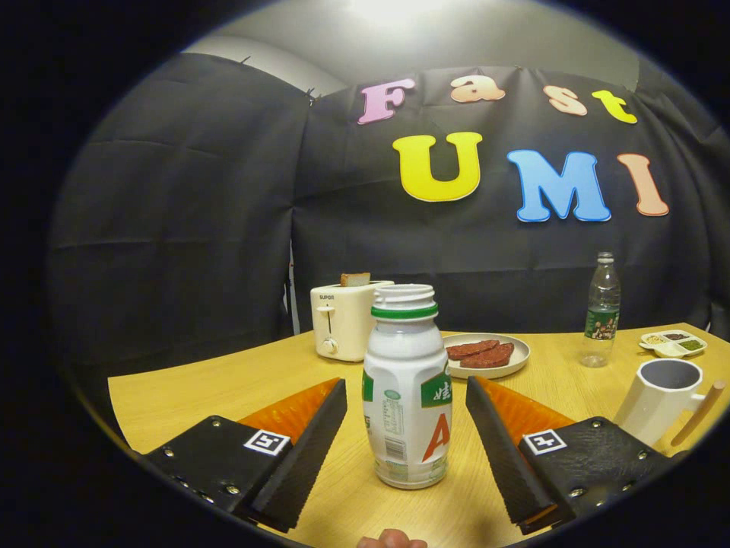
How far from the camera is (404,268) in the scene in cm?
79.1

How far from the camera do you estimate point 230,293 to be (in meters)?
0.765

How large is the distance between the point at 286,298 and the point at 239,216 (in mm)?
403

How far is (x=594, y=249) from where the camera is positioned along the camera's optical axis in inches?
20.09

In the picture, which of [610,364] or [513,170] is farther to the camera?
[513,170]

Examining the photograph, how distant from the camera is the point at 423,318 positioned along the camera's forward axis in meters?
0.121

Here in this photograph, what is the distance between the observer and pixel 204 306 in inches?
27.07

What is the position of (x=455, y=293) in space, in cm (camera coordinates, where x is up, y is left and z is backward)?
(-6.7, -27.3, -71.6)

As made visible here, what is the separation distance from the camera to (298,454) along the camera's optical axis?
2.65 inches

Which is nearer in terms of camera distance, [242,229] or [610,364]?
[610,364]

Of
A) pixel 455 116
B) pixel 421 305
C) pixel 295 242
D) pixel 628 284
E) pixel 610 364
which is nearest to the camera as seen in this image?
pixel 421 305

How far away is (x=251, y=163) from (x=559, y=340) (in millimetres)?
1159

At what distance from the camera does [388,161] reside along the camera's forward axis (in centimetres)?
81.3

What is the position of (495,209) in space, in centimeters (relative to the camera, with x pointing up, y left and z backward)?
(23.0, -38.4, -65.7)

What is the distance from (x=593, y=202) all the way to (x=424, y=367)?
0.834 m

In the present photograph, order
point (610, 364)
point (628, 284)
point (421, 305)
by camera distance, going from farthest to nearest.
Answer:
point (628, 284)
point (610, 364)
point (421, 305)

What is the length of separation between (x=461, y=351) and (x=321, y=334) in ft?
0.846

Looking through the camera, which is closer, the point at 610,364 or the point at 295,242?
the point at 610,364

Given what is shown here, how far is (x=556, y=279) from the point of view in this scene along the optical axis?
573 millimetres

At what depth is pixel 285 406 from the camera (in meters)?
0.107

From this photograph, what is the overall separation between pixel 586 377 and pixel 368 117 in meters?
1.169

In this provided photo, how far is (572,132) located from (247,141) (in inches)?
47.11

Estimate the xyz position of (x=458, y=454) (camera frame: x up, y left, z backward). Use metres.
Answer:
(-0.184, -0.072, -0.153)
